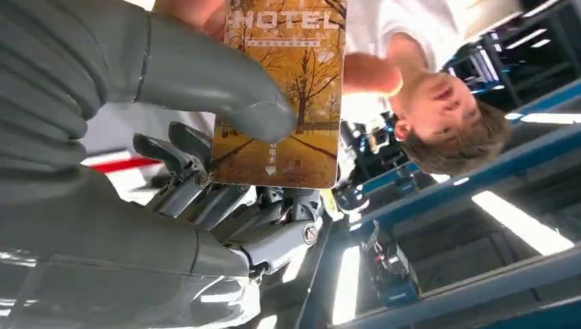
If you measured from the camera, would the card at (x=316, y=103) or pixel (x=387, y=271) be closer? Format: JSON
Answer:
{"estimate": "card at (x=316, y=103)"}
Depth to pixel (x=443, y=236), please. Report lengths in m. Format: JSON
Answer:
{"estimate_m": 3.23}
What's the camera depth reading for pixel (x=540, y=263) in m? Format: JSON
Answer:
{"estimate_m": 1.89}
